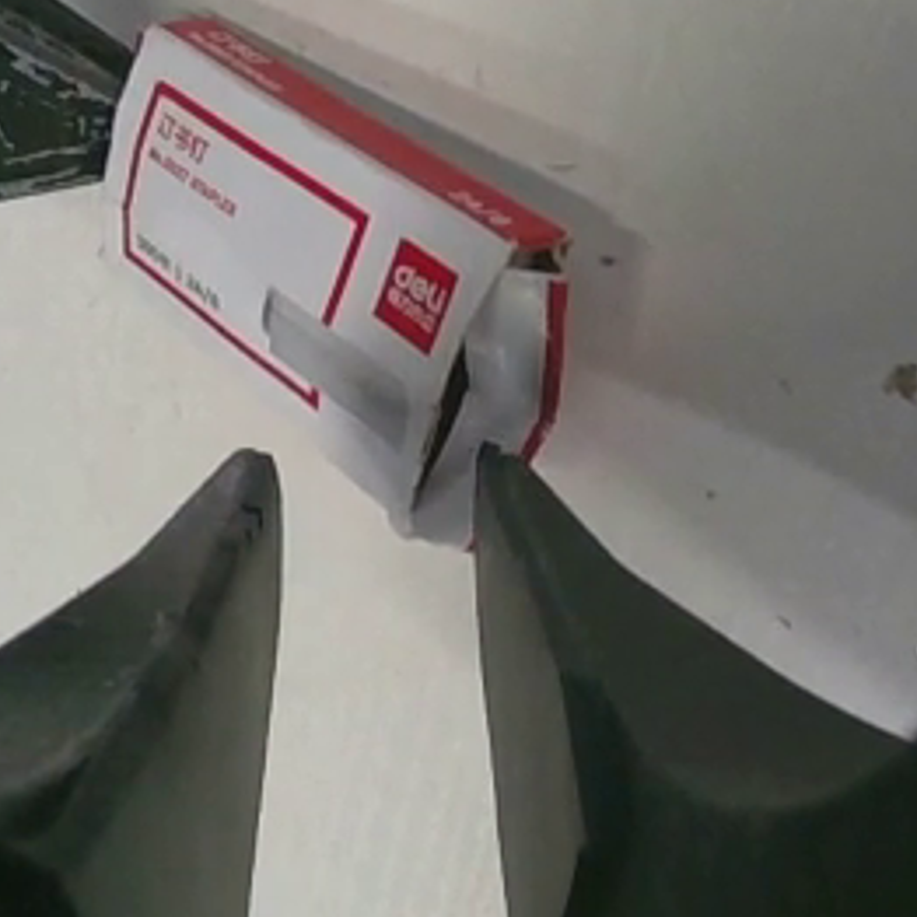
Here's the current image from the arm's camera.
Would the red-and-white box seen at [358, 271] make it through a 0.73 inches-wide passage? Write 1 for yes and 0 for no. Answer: 0
